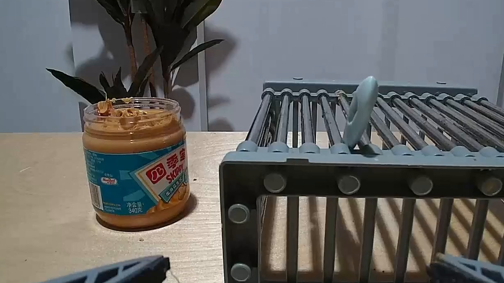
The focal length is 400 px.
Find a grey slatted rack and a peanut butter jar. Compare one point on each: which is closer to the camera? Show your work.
Grey slatted rack: at (488, 150), depth: about 20.8 cm
Peanut butter jar: at (134, 139), depth: about 27.1 cm
Depths: 20.8 < 27.1
Closer to the camera: grey slatted rack
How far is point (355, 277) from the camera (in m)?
0.246
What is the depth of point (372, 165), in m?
0.181
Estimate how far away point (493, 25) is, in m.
1.643
